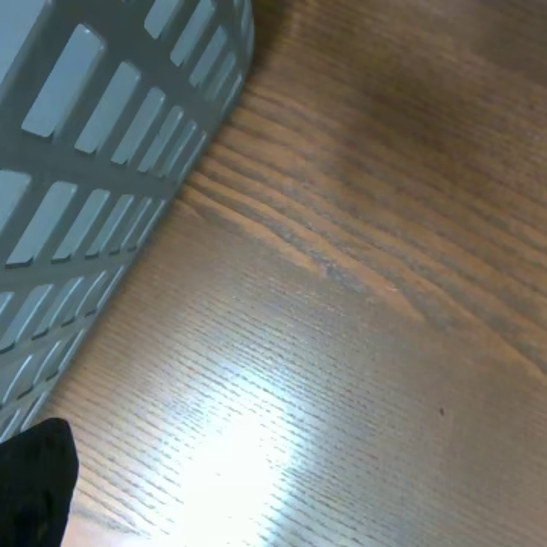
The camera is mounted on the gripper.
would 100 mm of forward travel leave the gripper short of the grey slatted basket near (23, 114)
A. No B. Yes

A.

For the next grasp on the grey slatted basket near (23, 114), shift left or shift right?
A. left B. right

A.

